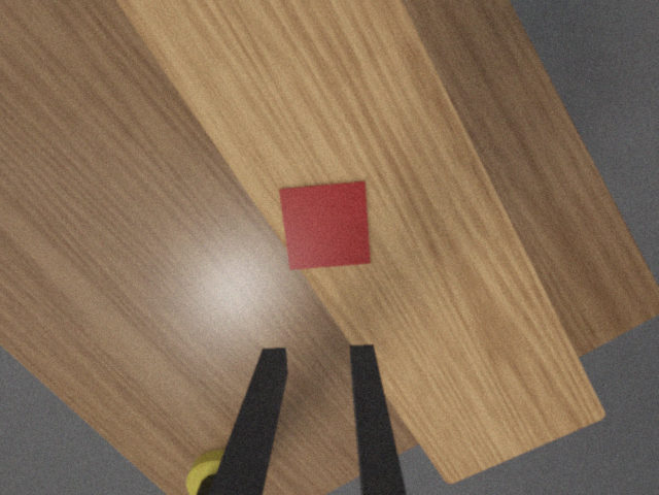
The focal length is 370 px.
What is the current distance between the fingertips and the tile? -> I estimate 25.3 centimetres.
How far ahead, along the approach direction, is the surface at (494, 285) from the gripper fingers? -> Around 26.0 centimetres to go.
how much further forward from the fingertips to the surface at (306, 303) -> Approximately 26.5 centimetres.
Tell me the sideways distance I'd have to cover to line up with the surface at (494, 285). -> 19.1 centimetres to the right to line up with the surface at (494, 285).
